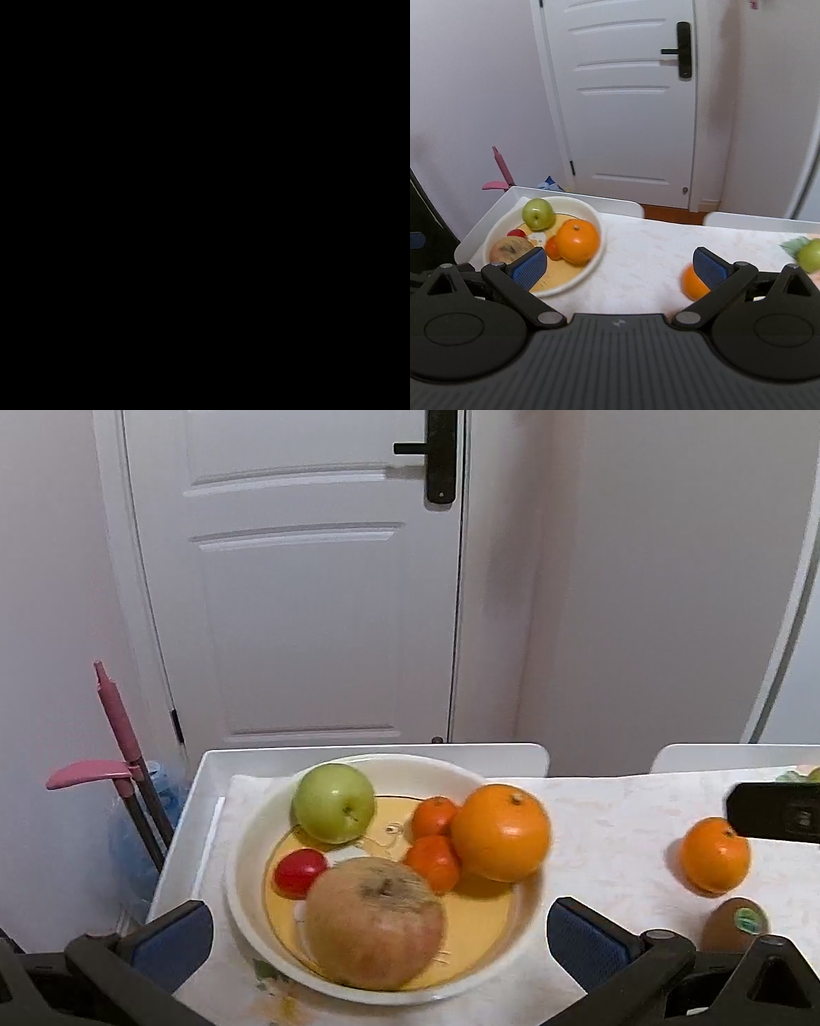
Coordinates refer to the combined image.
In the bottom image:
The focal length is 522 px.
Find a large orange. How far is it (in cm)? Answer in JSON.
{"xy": [500, 822], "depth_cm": 28.5}
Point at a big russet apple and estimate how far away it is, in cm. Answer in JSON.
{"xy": [375, 930], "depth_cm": 23.3}
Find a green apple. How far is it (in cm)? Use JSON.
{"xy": [333, 801], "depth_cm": 32.9}
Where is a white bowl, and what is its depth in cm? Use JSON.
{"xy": [248, 861], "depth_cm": 32.2}
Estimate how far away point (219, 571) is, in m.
1.107
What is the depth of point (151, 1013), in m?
0.068
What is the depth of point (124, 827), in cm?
91.8
